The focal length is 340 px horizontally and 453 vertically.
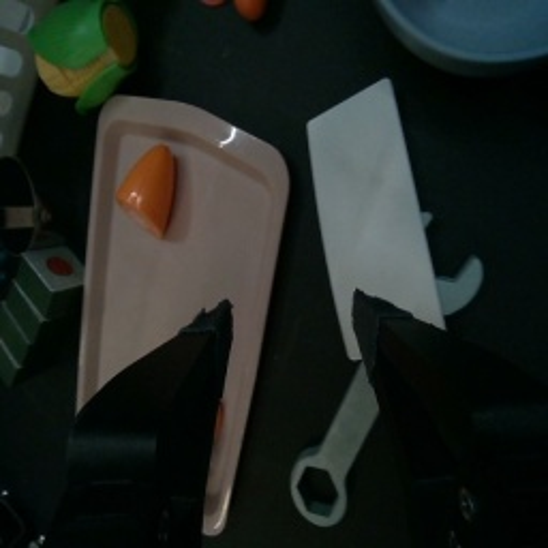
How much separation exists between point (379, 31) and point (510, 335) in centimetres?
13.6

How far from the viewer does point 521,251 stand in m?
0.163

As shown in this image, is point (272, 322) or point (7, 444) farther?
point (7, 444)

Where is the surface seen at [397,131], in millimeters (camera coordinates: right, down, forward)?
(62, -54, 171)

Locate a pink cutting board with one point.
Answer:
(236, 324)

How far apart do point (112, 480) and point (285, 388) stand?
156mm

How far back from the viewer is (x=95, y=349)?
27.9cm

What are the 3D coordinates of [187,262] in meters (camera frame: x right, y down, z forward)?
(-0.063, -0.006, 0.239)

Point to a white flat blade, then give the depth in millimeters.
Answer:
[375,183], 178 millimeters

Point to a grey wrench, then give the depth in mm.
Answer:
[349, 427], 201 mm

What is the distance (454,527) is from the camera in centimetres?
8.0

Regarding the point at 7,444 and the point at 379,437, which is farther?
the point at 7,444

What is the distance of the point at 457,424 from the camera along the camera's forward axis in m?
0.076

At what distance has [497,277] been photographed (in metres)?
0.168

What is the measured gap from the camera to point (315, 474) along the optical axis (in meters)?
0.217

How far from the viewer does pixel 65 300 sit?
0.257 metres

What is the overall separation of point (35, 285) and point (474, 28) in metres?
0.303

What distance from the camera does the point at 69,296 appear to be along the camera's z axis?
0.259m

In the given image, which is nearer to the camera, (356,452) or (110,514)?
(110,514)

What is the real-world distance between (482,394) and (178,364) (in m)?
0.075
